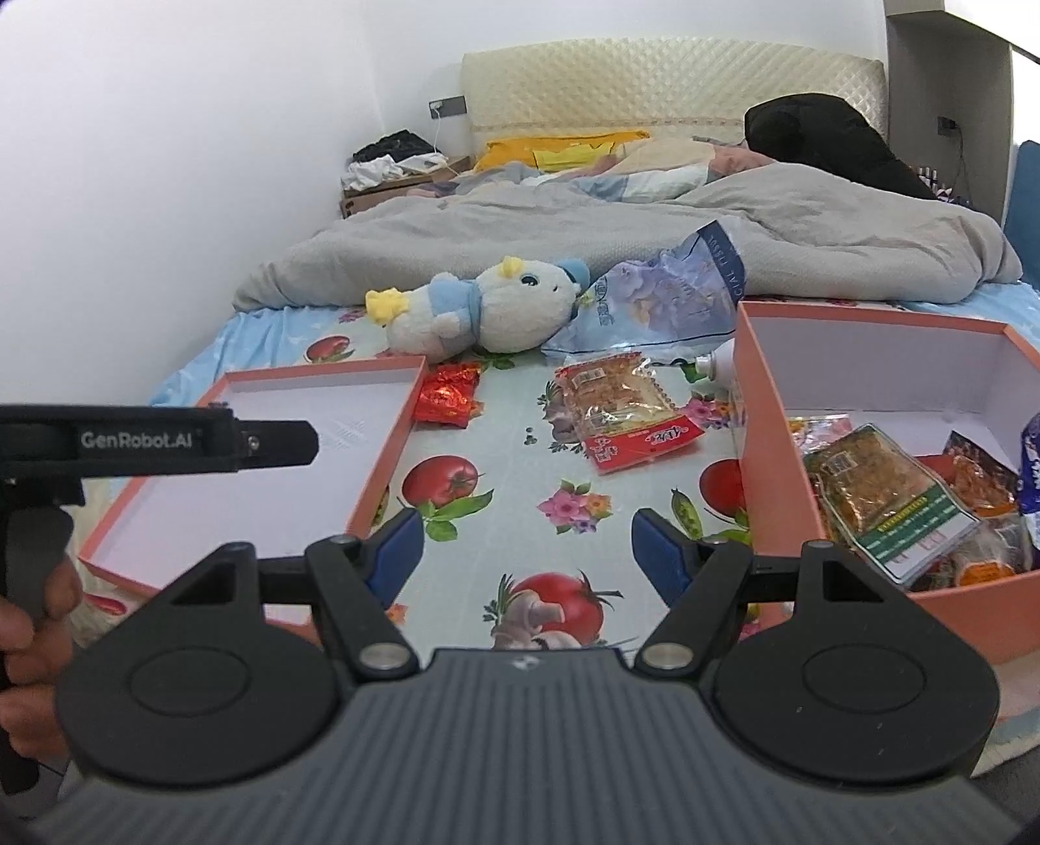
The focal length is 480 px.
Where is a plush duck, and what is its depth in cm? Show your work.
Location: (518, 303)
Endpoints: (475, 279), (492, 351)
Size in pixels = √((492 - 475)² + (351 - 279)²) = 74 px
Actual size ≈ 9.0 cm
Distance from the camera = focal length × actual size / size in pixels = 480 × 9.0 / 74 = 58.4 cm
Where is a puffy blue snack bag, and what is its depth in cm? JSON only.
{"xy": [669, 309], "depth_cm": 52.7}
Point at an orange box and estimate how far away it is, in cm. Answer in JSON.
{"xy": [922, 377], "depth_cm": 37.5}
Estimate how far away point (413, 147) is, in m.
1.893
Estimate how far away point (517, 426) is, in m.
0.473
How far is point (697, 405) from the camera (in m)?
0.465
